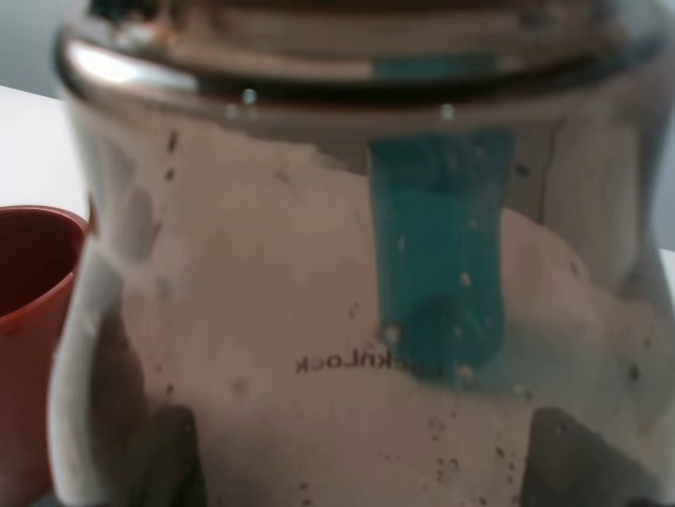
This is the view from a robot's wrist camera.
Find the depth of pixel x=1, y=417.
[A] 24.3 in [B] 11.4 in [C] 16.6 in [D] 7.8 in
D
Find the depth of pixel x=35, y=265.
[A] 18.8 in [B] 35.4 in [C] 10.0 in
C
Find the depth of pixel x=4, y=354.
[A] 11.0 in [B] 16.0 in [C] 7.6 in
C
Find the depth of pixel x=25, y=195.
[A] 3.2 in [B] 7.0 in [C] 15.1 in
C
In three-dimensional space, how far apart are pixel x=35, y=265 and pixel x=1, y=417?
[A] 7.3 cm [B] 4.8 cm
A
